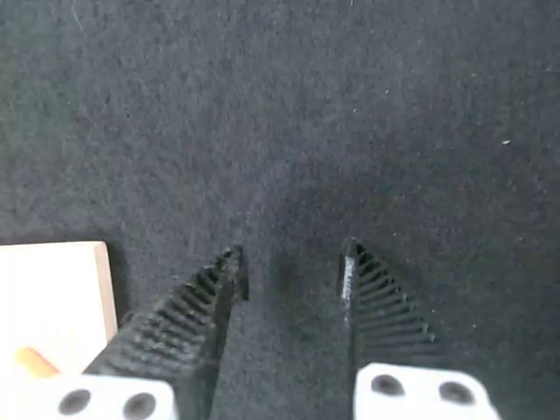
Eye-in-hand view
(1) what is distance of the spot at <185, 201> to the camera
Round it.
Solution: Roughly 0.14 m
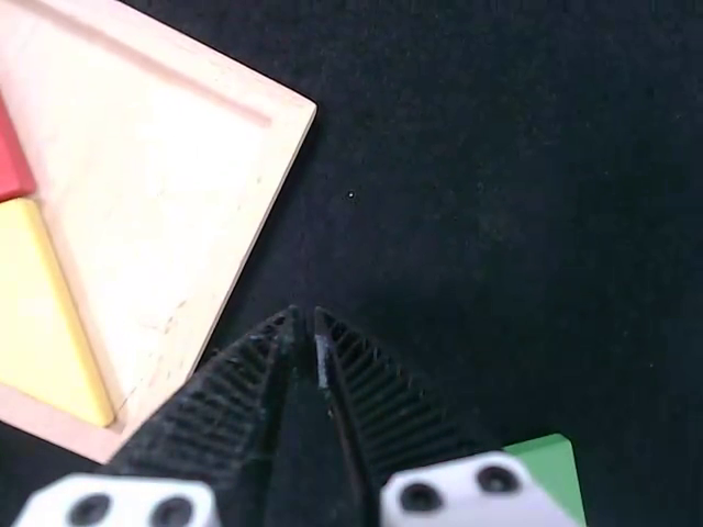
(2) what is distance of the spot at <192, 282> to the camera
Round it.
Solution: Roughly 0.15 m
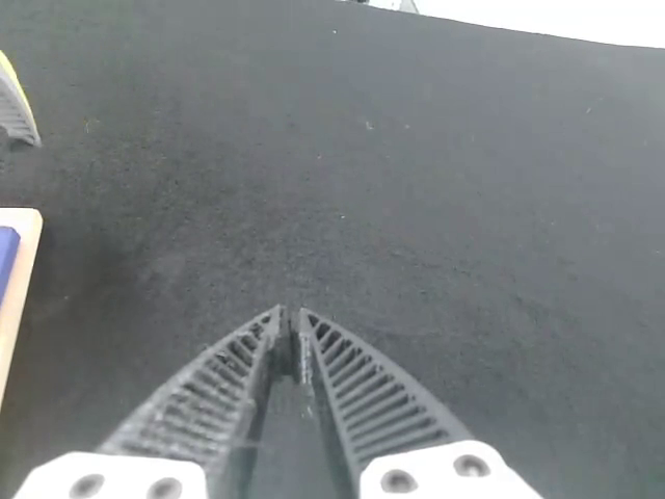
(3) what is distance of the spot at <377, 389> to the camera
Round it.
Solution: Roughly 0.10 m
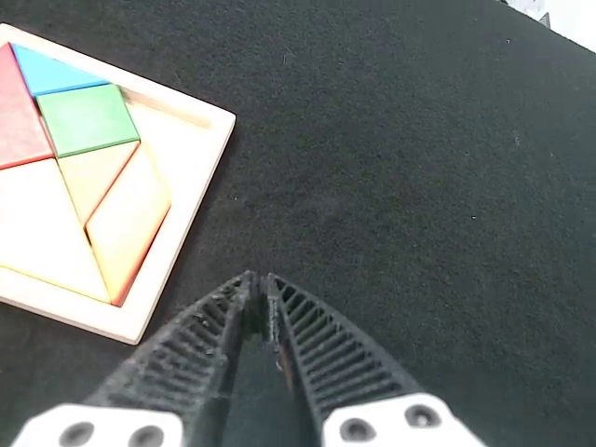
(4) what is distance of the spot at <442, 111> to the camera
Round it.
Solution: Roughly 0.27 m
